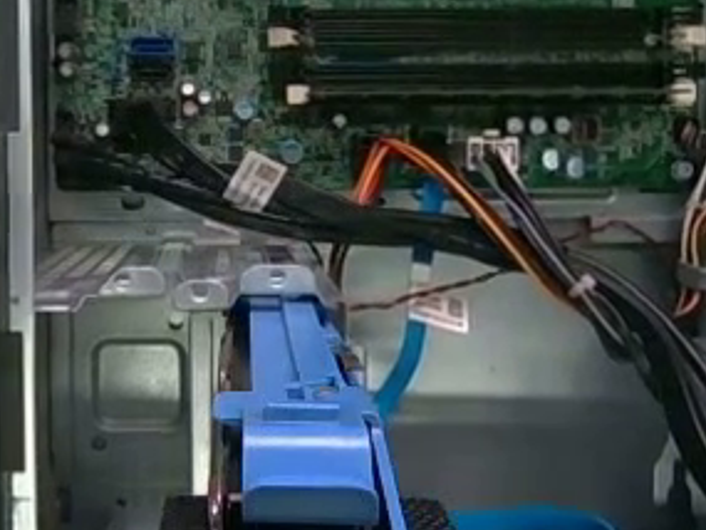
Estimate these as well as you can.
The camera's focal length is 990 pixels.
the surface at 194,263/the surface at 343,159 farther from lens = The surface at 343,159.
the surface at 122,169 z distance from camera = 319 mm.
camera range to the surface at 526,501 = 422 mm.
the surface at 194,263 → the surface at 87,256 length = 68 mm.
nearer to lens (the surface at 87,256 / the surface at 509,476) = The surface at 87,256.
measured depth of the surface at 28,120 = 210 mm.
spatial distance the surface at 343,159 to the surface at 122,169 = 88 mm.
